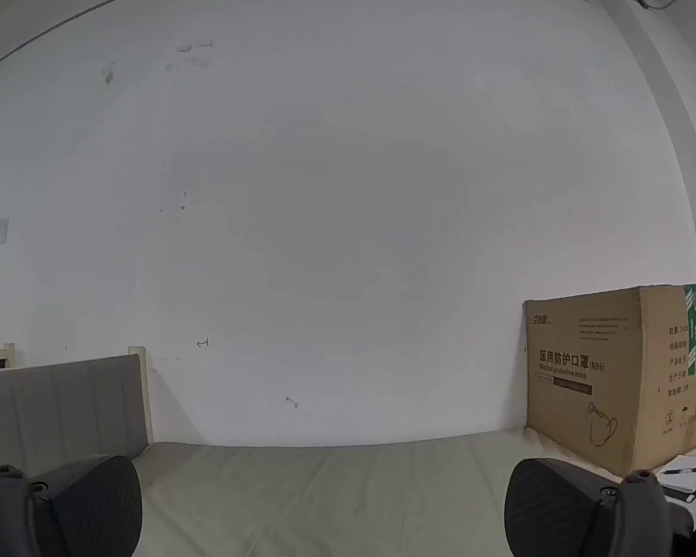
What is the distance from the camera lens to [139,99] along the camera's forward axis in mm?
1306

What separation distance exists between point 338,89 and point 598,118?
1380 mm

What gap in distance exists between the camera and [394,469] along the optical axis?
34.81 inches

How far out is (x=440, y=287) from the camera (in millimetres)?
1236

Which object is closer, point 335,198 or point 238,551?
point 238,551

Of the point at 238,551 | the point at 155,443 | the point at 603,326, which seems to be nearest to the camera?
the point at 238,551

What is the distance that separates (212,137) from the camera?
1287mm

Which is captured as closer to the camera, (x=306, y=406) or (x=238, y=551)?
(x=238, y=551)

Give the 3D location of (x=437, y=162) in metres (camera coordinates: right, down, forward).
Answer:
(0.366, -0.471, 1.302)

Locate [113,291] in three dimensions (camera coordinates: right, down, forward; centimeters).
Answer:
(-97.2, 4.4, 118.1)

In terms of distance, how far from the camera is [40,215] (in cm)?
120.4

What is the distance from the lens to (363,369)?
46.67 inches

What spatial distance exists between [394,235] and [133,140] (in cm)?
125.3

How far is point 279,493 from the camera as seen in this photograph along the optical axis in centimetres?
75.0

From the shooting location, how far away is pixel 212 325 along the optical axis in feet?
3.89

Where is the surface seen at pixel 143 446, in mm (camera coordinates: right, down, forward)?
(-756, 618, 995)

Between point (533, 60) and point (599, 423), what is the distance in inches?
67.56

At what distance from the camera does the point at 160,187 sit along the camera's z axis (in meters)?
1.25

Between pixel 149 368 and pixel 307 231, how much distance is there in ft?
2.72

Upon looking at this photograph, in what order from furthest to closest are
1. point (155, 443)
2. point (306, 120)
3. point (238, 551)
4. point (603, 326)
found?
1. point (306, 120)
2. point (155, 443)
3. point (603, 326)
4. point (238, 551)

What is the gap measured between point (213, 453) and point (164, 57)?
1.87 m

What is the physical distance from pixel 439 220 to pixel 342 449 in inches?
36.34

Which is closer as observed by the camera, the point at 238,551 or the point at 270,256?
the point at 238,551
